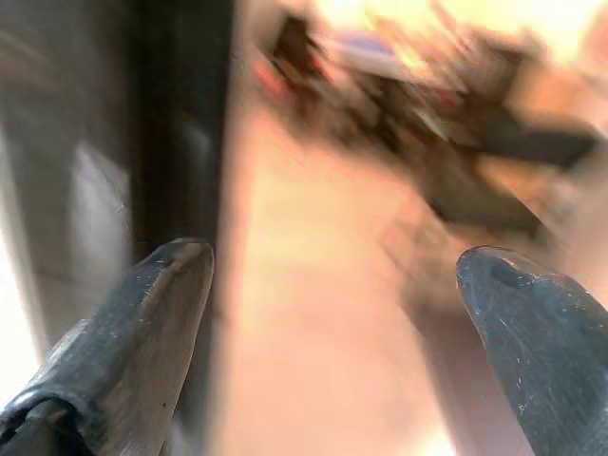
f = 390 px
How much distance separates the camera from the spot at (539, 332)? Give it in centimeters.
7.0

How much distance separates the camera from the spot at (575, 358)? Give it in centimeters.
6.2

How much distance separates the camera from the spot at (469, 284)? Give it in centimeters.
9.5

